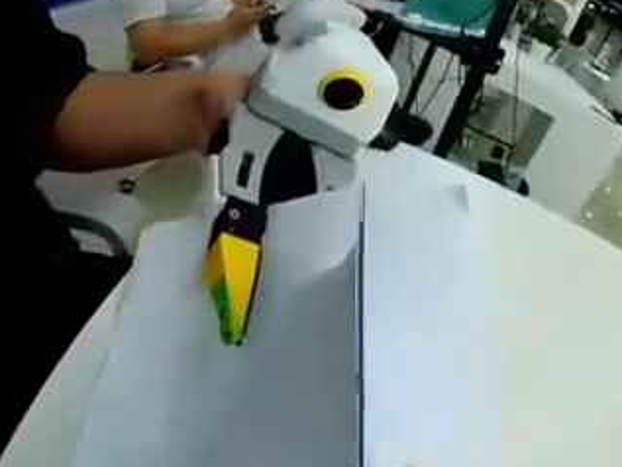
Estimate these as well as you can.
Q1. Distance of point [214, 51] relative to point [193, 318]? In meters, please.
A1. 1.17 m

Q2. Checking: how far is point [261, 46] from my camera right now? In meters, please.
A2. 1.33 m

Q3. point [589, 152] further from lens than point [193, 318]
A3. yes

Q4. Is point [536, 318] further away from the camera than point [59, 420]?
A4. yes

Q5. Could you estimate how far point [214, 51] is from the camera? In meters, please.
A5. 1.21 m

